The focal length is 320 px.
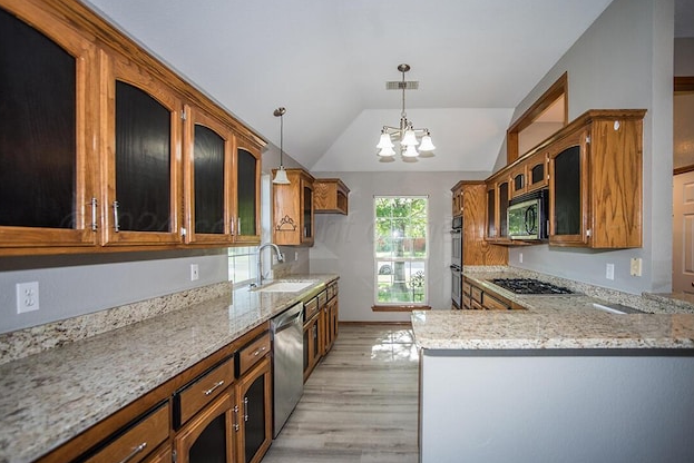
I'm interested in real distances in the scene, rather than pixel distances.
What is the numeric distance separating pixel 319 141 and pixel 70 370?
3905 mm

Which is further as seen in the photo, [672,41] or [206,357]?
[672,41]

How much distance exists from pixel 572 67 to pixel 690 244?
7.29 feet

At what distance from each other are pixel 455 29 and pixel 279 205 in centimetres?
245

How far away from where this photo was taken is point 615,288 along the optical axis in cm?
225

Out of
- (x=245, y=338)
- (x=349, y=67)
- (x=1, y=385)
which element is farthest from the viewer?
(x=349, y=67)

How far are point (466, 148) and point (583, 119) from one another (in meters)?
2.91

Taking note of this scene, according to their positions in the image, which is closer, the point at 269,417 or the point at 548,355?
the point at 548,355

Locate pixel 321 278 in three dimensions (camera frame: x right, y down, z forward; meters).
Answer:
(-0.31, 0.58, 3.92)

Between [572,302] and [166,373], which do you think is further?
[572,302]

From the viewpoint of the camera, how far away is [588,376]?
1.29 metres

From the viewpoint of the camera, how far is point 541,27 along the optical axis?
2606mm

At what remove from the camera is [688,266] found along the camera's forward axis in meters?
3.32

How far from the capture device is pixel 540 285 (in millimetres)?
3102

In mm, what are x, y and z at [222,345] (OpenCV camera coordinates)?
(-572, 522, 1469)

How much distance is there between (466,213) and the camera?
4417mm

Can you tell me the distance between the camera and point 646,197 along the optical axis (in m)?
1.97

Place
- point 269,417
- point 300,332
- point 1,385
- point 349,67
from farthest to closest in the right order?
point 349,67 > point 300,332 > point 269,417 > point 1,385

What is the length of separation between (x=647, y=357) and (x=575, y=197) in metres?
1.24

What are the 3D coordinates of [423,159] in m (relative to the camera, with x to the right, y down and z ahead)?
(1.23, -1.16, 5.19)

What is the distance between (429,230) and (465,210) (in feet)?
3.33

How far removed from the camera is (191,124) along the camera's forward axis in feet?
5.63

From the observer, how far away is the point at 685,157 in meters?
3.30
